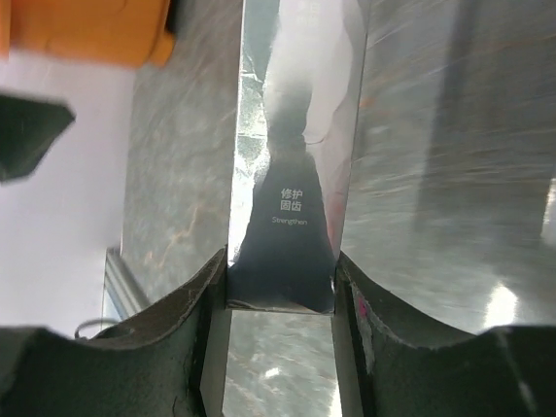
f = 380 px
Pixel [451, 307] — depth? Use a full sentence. Pixel [451, 307] sits 0.176m from the camera.
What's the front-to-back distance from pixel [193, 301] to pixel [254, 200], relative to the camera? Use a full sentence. The additional distance from the camera to pixel [254, 200], beyond pixel [193, 301], is 0.023m.
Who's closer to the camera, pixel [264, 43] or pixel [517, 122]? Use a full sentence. Measured from the camera, the closer of pixel [264, 43] and pixel [517, 122] is pixel [264, 43].
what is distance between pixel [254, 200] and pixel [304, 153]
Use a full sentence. The estimated distance from pixel [304, 153] to pixel [254, 200] is 0.021m.
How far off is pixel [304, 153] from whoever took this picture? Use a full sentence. The camera sees pixel [304, 153] at a depth of 0.113m.
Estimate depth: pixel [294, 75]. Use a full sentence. The range from the camera to pixel [294, 75] is 0.110m.
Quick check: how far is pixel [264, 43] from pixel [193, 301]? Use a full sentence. distance from pixel [264, 43] to pixel [193, 301] is roughly 0.074m
